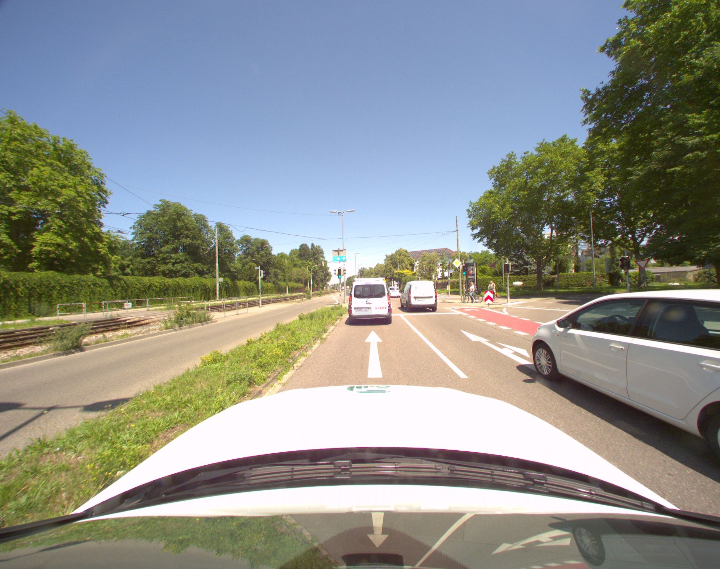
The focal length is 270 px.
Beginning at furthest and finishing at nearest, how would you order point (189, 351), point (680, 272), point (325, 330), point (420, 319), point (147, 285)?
1. point (680, 272)
2. point (147, 285)
3. point (420, 319)
4. point (325, 330)
5. point (189, 351)

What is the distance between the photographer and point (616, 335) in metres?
3.13

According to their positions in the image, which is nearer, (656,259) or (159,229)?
(656,259)

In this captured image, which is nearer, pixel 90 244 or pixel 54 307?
pixel 54 307

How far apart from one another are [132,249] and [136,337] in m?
43.0

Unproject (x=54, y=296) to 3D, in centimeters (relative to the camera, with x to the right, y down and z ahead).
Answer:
(-2155, 95, 1869)

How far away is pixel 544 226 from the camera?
3572 centimetres

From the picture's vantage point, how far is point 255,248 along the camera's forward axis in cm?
6176

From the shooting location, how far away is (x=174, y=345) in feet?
25.9

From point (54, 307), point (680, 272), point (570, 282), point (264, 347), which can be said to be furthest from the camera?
point (680, 272)

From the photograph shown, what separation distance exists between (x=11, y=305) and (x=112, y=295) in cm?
657

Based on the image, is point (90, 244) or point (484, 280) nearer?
point (90, 244)

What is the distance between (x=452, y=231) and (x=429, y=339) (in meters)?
31.8

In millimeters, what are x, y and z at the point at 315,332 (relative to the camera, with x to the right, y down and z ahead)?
(-1507, 1479, 8212)

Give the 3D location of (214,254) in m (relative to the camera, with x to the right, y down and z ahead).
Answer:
(-23.71, -4.35, 42.50)

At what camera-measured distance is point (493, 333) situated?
27.9 feet

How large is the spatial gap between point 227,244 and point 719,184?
150 feet

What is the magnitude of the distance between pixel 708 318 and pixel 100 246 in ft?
103

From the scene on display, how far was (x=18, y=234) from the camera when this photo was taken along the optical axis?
20.6 meters

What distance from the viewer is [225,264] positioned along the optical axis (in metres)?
41.0

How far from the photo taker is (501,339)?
750 cm

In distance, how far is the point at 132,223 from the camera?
41.5 metres

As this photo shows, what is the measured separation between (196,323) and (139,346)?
15.0 feet
